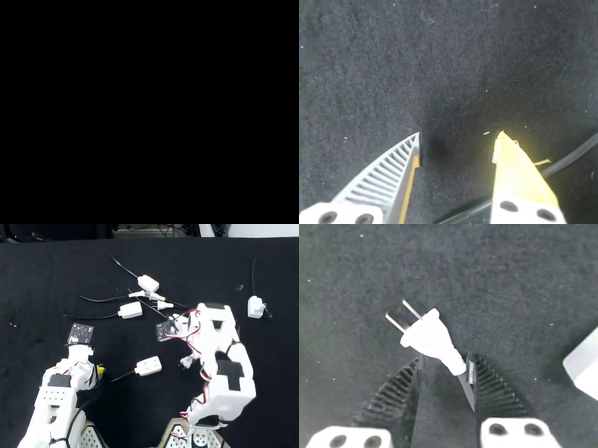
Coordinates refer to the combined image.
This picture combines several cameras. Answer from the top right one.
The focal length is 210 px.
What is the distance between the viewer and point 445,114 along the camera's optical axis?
0.127 m

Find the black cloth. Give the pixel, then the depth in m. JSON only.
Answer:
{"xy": [393, 56], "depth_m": 0.126}

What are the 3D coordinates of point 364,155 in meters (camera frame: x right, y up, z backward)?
(-0.047, -0.028, -0.128)

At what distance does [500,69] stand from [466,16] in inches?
1.43

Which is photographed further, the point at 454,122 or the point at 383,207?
the point at 454,122

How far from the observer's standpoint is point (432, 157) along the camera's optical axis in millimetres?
128

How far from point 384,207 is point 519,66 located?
0.101 m

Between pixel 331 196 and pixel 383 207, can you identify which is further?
pixel 331 196

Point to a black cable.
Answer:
[572,158]

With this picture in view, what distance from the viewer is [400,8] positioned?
0.411ft

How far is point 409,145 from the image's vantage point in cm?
11.3

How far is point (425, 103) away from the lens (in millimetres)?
127

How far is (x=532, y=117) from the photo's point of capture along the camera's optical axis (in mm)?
125

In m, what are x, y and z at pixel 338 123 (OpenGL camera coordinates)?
(-0.063, -0.009, -0.128)

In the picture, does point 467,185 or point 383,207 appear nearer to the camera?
point 383,207

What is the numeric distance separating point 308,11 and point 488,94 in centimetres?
11.9

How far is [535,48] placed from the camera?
0.407ft

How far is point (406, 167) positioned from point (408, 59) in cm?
6.4

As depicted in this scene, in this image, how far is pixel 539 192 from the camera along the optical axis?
7.5 cm
